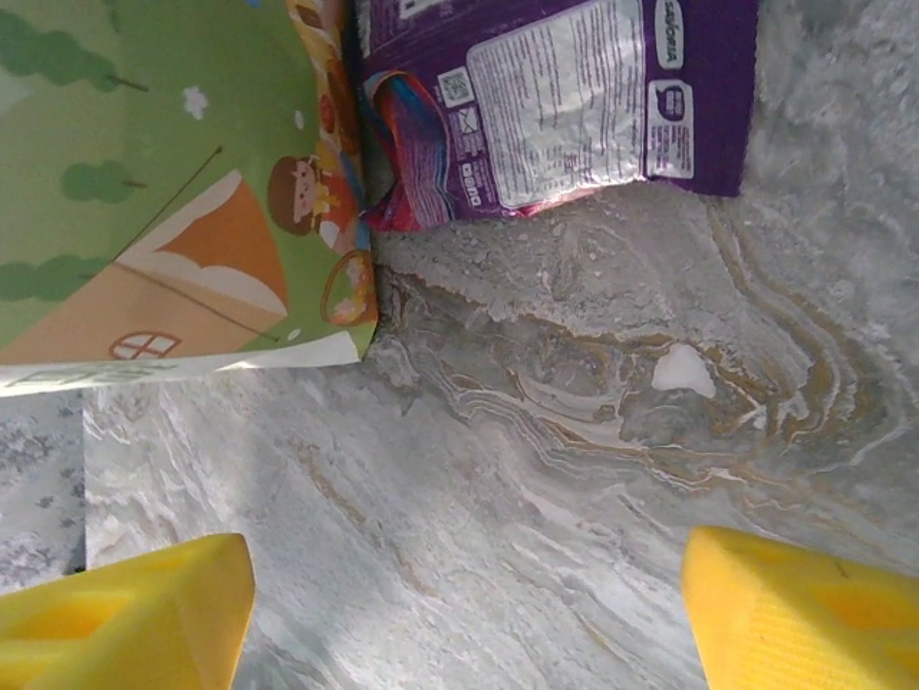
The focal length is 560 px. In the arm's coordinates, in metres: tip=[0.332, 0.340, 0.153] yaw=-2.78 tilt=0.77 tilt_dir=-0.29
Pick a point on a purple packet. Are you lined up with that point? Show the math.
Purple packet: pixel (575, 101)
Going straight down, the gripper lands at: (692, 441)
Offset right in the image: about -0.028 m
Offset up in the image: about 0.116 m
Image right, in the arm's axes = (cos(yaw), sin(yaw)) = (cos(-2.78), sin(-2.78)) = (-0.935, -0.354)
Image up, in the arm's axes = (-sin(yaw), cos(yaw)) = (0.354, -0.935)
Move = offset right * image right + offset up * image up = -0.028 * (-0.935, -0.354) + 0.116 * (0.354, -0.935) = (0.067, -0.099) m
New position = tip + move = (0.332, 0.340) + (0.067, -0.099) = (0.399, 0.241) m
Distance to move = sqrt(0.067^2 + (-0.099)^2) = 0.120 m
Lined up (within 0.02 m)? 0.120 >= 0.02, so no
